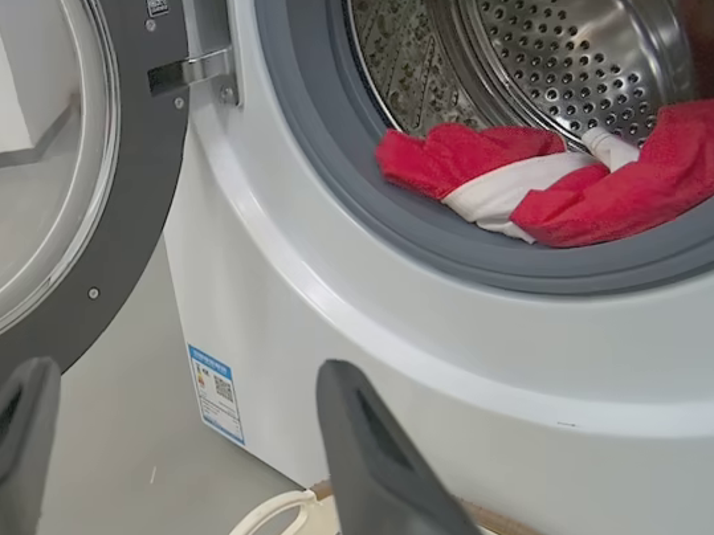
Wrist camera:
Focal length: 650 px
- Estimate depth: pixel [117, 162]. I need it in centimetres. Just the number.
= 44.5
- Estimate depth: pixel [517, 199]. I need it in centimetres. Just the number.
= 45.6
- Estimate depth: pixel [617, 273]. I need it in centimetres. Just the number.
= 38.6
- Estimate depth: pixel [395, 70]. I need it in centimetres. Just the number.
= 71.0
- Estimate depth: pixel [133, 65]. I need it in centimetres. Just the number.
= 43.3
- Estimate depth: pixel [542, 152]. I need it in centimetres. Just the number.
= 49.2
